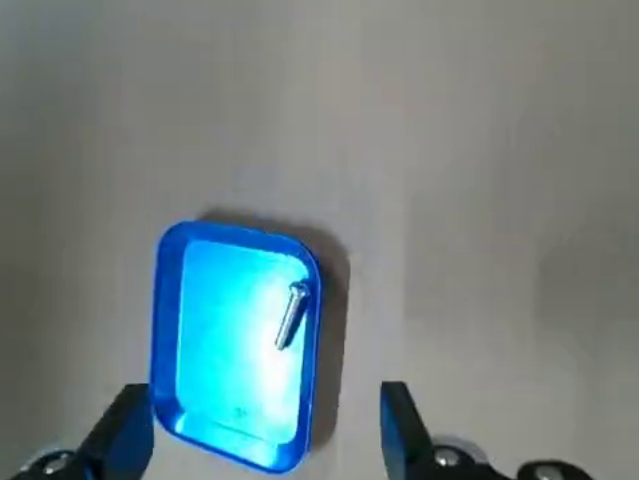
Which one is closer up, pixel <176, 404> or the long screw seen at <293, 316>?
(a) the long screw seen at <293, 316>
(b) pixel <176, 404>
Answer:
(a) the long screw seen at <293, 316>
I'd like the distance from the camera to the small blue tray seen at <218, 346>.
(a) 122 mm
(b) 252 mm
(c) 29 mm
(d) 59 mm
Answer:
(b) 252 mm
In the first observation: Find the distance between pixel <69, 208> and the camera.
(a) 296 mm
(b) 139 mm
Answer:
(a) 296 mm
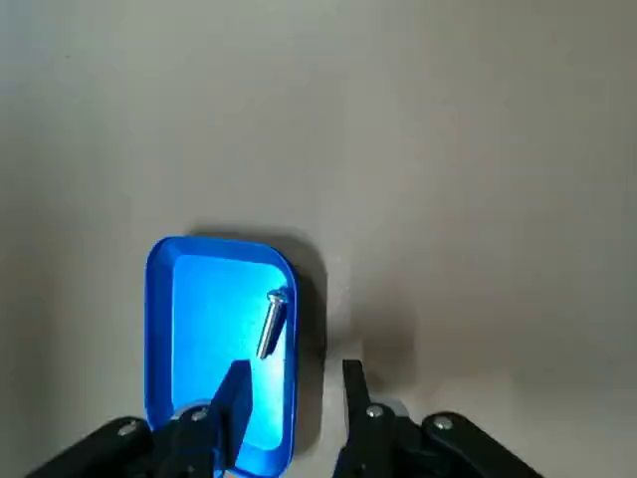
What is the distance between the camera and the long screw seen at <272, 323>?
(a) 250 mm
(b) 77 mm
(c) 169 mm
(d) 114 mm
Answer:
(c) 169 mm
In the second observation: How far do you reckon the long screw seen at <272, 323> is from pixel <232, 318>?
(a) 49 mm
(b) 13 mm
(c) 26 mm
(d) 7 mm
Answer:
(c) 26 mm
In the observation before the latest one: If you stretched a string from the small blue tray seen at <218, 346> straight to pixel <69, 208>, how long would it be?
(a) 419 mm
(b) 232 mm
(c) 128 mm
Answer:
(c) 128 mm
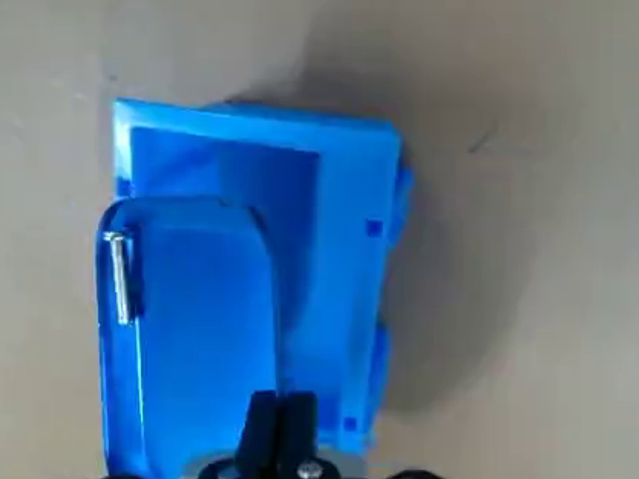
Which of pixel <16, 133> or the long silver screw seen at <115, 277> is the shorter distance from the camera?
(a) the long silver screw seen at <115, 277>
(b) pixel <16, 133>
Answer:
(a) the long silver screw seen at <115, 277>
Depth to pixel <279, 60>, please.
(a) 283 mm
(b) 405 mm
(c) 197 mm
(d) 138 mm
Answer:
(a) 283 mm
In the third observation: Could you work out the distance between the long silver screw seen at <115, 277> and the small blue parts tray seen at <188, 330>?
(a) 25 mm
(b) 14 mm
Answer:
(a) 25 mm
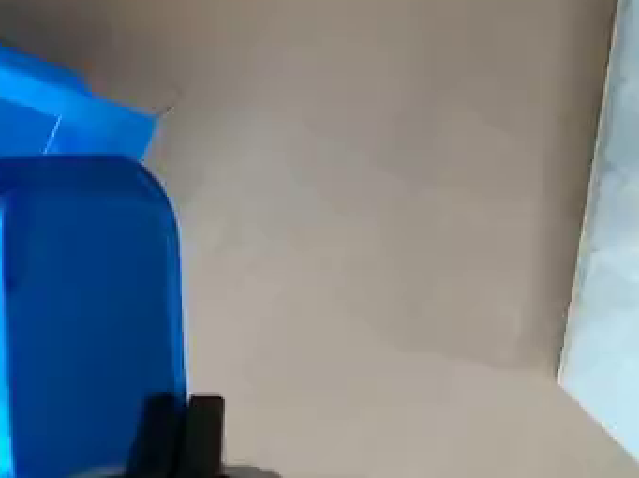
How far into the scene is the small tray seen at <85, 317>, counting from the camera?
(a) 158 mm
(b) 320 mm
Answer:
(a) 158 mm
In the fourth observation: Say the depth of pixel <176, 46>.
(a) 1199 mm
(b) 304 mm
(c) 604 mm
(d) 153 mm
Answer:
(b) 304 mm
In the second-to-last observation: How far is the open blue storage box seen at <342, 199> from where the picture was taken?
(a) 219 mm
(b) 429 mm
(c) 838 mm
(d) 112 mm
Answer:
(a) 219 mm
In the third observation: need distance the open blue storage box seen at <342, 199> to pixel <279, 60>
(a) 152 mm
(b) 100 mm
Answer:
(b) 100 mm
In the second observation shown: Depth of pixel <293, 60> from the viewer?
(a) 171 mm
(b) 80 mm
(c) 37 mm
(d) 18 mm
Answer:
(a) 171 mm
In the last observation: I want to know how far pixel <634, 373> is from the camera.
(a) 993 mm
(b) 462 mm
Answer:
(b) 462 mm
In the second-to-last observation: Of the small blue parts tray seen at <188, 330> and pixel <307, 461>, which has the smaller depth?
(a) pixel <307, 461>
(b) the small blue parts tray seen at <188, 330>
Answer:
(a) pixel <307, 461>
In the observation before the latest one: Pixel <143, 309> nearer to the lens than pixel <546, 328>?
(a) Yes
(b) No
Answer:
(a) Yes
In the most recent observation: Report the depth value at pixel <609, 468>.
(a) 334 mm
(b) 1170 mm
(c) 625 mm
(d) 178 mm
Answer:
(c) 625 mm
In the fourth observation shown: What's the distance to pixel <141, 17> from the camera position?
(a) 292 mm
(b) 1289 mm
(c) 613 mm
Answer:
(a) 292 mm
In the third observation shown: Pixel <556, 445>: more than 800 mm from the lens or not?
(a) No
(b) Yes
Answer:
(a) No
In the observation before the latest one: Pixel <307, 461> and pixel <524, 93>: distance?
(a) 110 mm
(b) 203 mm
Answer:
(b) 203 mm
